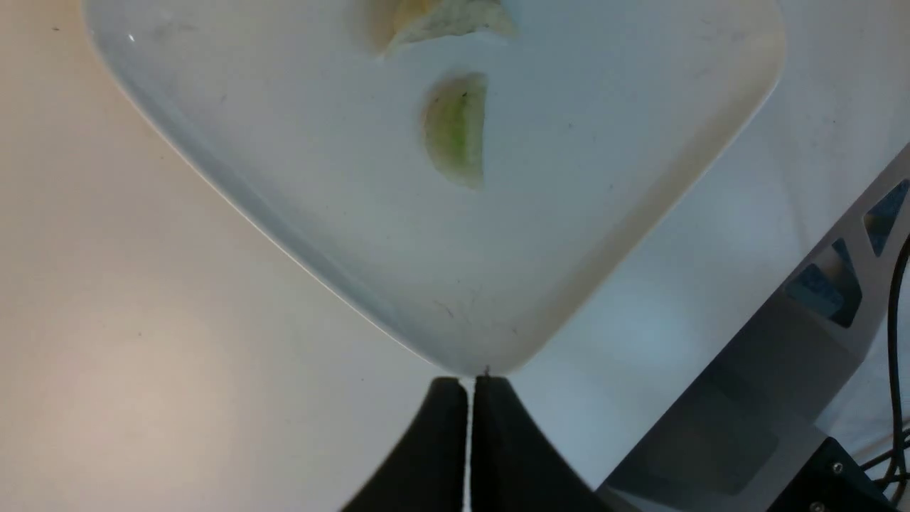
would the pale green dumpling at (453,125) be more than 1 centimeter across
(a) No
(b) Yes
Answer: (b) Yes
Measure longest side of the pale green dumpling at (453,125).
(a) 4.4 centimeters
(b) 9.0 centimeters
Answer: (a) 4.4 centimeters
